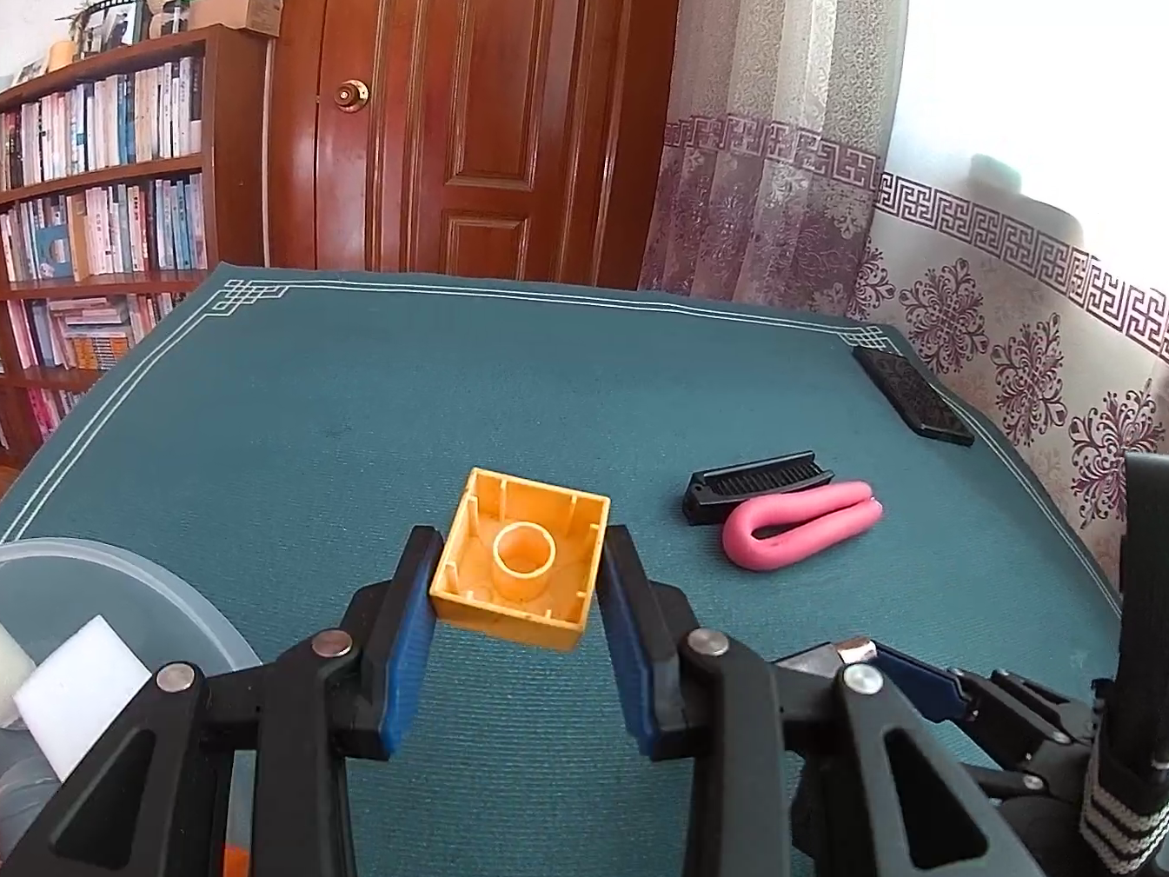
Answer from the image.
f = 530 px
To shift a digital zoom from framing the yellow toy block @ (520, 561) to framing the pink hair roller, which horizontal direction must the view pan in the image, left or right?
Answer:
right
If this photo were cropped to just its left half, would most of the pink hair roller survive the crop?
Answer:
no
